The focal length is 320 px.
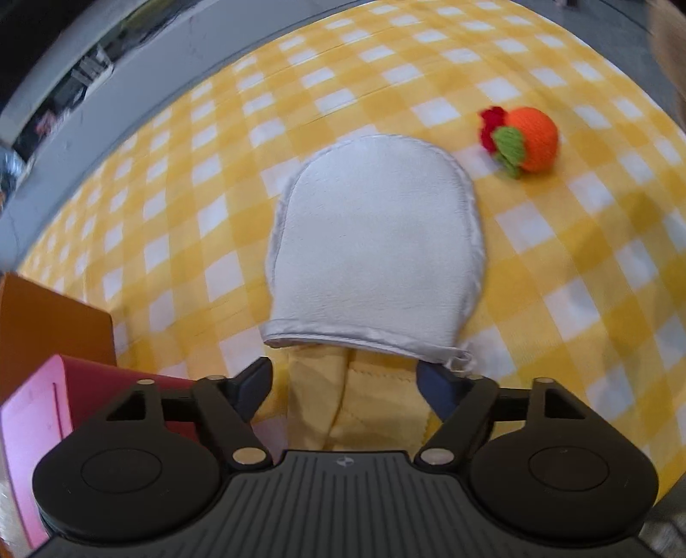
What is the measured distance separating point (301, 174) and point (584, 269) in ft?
0.618

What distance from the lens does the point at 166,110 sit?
1.044ft

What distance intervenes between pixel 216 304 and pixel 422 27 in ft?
1.059

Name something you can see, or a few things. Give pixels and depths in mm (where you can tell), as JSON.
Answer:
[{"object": "red-pink box", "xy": [39, 425]}, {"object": "knitted orange ball", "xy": [534, 139], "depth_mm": 144}, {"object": "white mitt", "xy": [373, 253], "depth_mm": 174}, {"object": "yellow checked cloth", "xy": [600, 274], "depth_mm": 138}, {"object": "orange box", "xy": [52, 326]}]

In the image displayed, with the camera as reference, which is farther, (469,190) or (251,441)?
(469,190)

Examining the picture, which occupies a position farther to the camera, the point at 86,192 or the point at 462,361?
the point at 86,192

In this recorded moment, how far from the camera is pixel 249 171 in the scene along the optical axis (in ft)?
0.751

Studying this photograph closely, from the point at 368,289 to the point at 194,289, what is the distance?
0.125 metres

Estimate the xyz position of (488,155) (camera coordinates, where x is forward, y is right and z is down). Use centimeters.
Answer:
(17.9, 9.2, -8.3)

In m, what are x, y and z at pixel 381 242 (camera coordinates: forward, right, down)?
(0.175, 0.021, -0.024)

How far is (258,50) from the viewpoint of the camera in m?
0.305

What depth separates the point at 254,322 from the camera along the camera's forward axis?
0.187 m

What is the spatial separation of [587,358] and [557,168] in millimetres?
118

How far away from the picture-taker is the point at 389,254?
171mm

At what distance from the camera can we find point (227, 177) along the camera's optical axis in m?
0.235

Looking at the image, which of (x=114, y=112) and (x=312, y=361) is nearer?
(x=312, y=361)

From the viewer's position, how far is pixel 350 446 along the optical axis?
0.146 m

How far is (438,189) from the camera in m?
0.176
